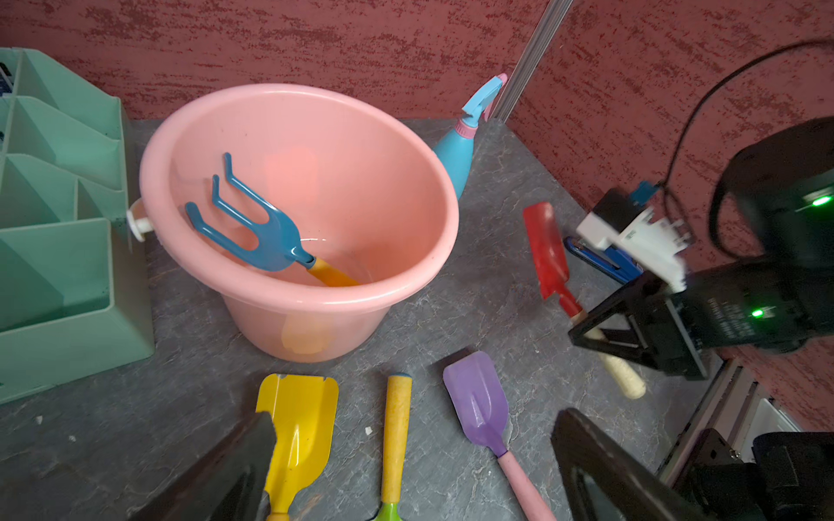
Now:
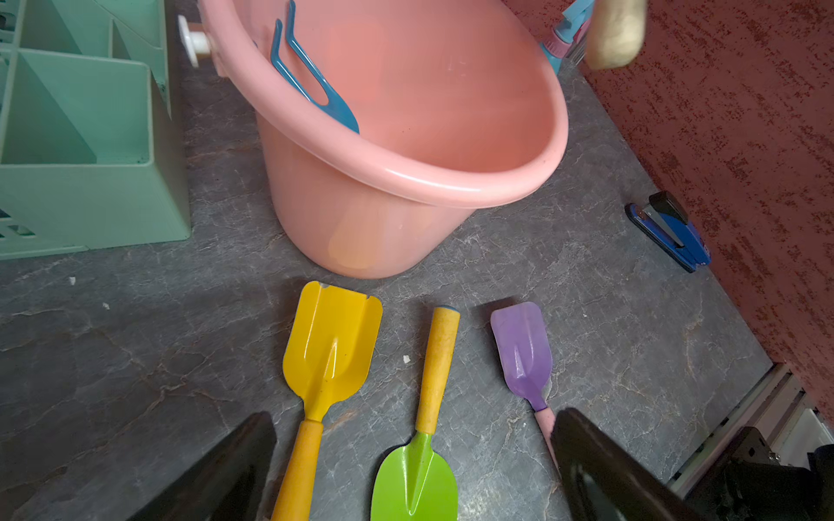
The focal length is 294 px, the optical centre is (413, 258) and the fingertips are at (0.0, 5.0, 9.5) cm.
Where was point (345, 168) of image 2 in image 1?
[265, 306]
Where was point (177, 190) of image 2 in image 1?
[138, 316]
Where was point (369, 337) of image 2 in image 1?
[328, 417]
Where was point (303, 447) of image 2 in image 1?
out of view
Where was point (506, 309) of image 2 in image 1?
[457, 363]
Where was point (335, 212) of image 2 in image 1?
[277, 319]
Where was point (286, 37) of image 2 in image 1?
[226, 179]
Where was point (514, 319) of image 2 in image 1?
[466, 370]
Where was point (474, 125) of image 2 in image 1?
[398, 214]
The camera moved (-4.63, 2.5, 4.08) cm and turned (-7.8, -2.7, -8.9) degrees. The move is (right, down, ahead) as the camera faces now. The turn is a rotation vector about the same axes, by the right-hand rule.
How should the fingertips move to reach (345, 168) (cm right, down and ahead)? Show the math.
Same point in image 1: (265, 306)
Lens distortion: small, but non-square pixels can throw off triangulation
Depth ≈ 12.0 cm
Right of the camera ≈ -2.8 cm
Down from the camera ≈ -3.4 cm
Offset = (right, down, depth) - fingertips = (-2.8, -3.4, 12.0) - (0.0, 5.0, 9.5) = (-2.8, -8.4, 2.5) cm
Would closing now pinch that exact spot? no
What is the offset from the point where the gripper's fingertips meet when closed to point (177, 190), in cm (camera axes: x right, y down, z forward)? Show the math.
Same point in image 1: (138, 316)
Lens distortion: small, but non-square pixels can throw off triangulation
Depth ≈ 22.6 cm
Right of the camera ≈ -18.3 cm
Down from the camera ≈ -4.9 cm
Offset = (right, down, depth) - fingertips = (-18.3, -4.9, 22.6) - (0.0, 5.0, 9.5) = (-18.3, -9.9, 13.1) cm
Would closing now pinch that exact spot? no
